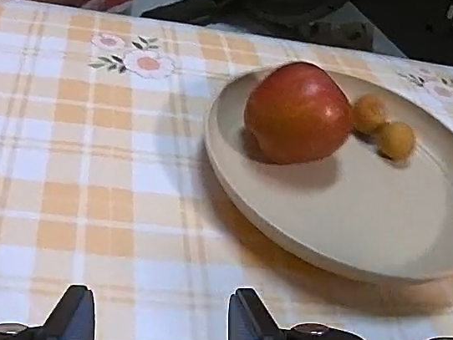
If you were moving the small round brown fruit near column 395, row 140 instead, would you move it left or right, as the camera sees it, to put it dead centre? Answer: left
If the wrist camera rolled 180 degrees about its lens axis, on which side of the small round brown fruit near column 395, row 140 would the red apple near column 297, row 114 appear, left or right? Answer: right
